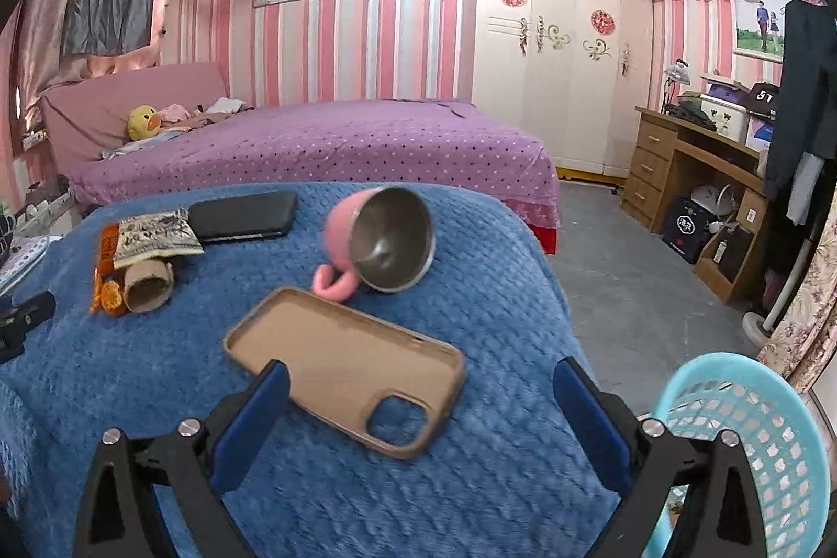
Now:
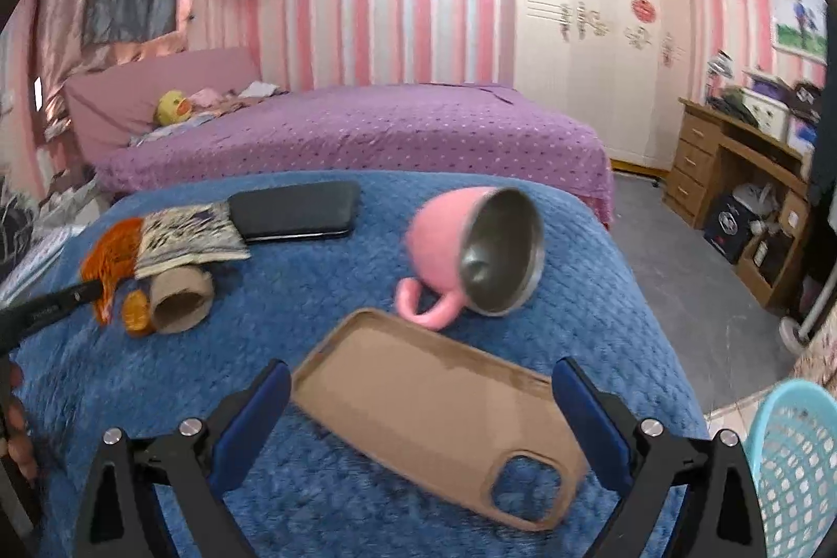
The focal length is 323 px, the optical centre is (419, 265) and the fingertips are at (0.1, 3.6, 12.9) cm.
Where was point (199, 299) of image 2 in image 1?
[163, 285]
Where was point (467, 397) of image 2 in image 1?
[355, 350]
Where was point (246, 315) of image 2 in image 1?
[199, 296]
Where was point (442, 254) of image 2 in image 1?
[340, 240]
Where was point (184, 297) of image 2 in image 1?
[152, 283]
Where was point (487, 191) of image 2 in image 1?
[379, 189]
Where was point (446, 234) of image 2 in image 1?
[343, 224]
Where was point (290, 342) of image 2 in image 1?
[230, 314]
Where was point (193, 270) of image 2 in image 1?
[159, 262]
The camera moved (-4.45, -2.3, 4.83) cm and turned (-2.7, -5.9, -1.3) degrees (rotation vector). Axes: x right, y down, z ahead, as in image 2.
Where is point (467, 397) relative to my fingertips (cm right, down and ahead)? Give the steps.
Match in image 1: (355, 350)
Lens distortion: too large to triangulate
Depth by eye ≈ 15.0 cm
Right of the camera ≈ 2.4 cm
Down from the camera ≈ 6.5 cm
Offset = (right, down, depth) − fingertips = (2.4, 6.5, 15.0) − (0.1, 3.6, 12.9) = (2.3, 2.9, 2.1) cm
Between the fingers? no
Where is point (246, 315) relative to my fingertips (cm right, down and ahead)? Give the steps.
Match in image 1: (199, 296)
Lens distortion: noticeable, but triangulation still works here
Corrected for the turn = (199, 296) rotated by (2.7, 5.9, 1.3) degrees = (245, 275)
Parallax in y = 275 − 315 = -40 px
Pixels from centre = 275 − 265 = 10 px
Depth = (focal length × move down − pixels from centre × move ahead) / parallax = (323 × (-2.3) − 10 × 4.83) / (-40) = (-742.9 − 48.3) / (-40) = -791.2 / (-40) = 19.8 cm
Right of the camera ≈ -11.9 cm
Down from the camera ≈ 3.4 cm
Offset = (right, down, depth) − fingertips = (-11.9, 3.4, 19.8) − (0.1, 3.6, 12.9) = (-12.0, -0.2, 6.9) cm
Between the fingers? no
